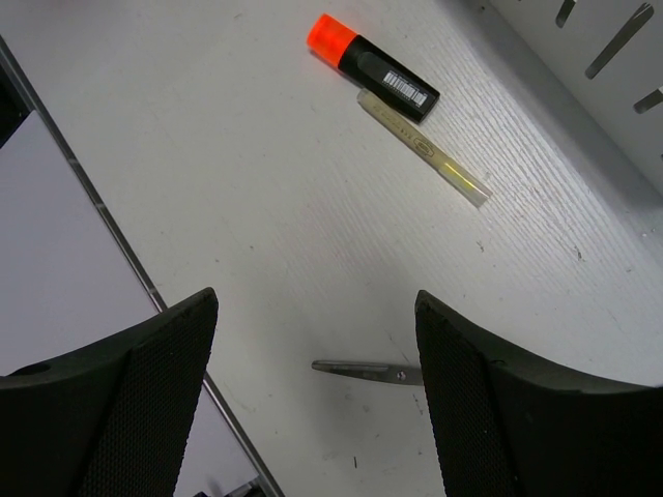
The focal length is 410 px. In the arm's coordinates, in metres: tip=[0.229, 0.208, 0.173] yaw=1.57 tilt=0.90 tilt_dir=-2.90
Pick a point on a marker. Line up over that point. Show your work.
Marker: at (346, 51)
Spot straight below the gripper: (385, 271)
Error right in the image ≈ -0.026 m
Error up in the image ≈ 0.158 m
Image right, in the arm's axes = (cos(yaw), sin(yaw)) = (cos(1.57), sin(1.57)) = (0.001, 1.000)
Image up, in the arm's axes = (-sin(yaw), cos(yaw)) = (-1.000, 0.001)
Move = error right * image right + error up * image up = -0.026 * (0.001, 1.000) + 0.158 * (-1.000, 0.001) = (-0.158, -0.026) m
Target = tip + move = (0.229, 0.208) + (-0.158, -0.026) = (0.071, 0.182) m
Distance to move = sqrt((-0.158)^2 + (-0.026)^2) = 0.160 m
Already lined up (within 0.02 m)? 0.160 >= 0.02, so no
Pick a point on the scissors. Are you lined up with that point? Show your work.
Scissors: at (374, 372)
Spot straight below the gripper: (385, 271)
Error right in the image ≈ -0.007 m
Error up in the image ≈ -0.076 m
Image right, in the arm's axes = (cos(yaw), sin(yaw)) = (cos(1.57), sin(1.57)) = (0.001, 1.000)
Image up, in the arm's axes = (-sin(yaw), cos(yaw)) = (-1.000, 0.001)
Move = error right * image right + error up * image up = -0.007 * (0.001, 1.000) + (-0.076) * (-1.000, 0.001) = (0.076, -0.007) m
Target = tip + move = (0.229, 0.208) + (0.076, -0.007) = (0.305, 0.201) m
Distance to move = sqrt(0.076^2 + (-0.007)^2) = 0.076 m
Lined up (within 0.02 m)? 0.076 >= 0.02, so no
